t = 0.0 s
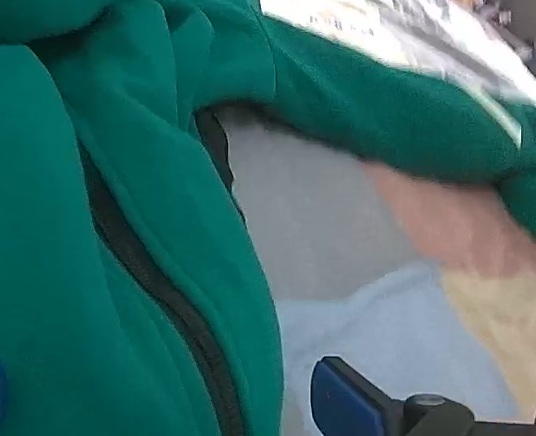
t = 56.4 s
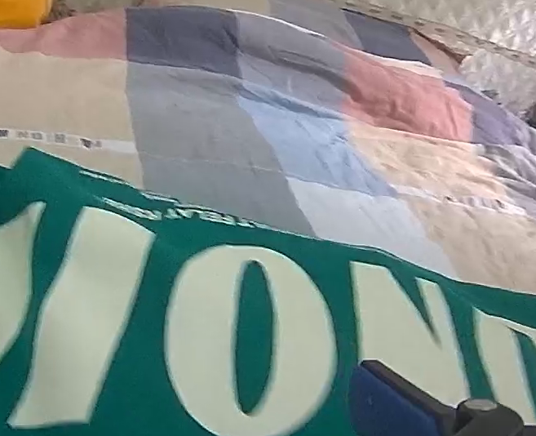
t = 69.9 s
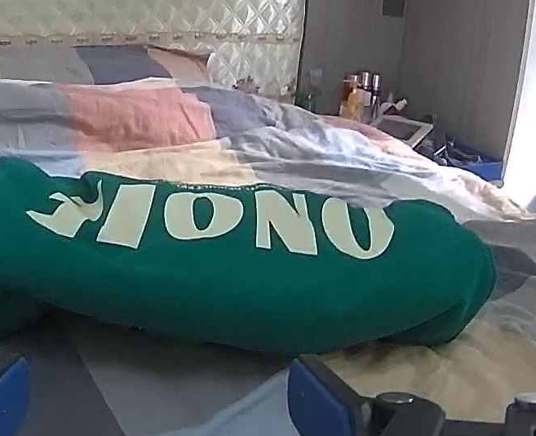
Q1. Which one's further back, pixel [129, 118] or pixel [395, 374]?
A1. pixel [129, 118]

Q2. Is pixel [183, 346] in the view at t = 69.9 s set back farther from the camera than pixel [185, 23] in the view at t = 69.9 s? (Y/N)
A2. N

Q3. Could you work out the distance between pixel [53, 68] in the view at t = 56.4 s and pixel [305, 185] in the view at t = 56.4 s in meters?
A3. 0.352 m

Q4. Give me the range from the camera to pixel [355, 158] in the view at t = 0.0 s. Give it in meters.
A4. 0.474 m

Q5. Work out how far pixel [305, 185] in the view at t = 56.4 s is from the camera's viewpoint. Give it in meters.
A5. 0.681 m

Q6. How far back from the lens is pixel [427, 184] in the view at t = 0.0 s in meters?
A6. 0.509 m

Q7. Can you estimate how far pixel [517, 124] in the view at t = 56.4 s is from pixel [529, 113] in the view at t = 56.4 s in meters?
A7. 0.401 m

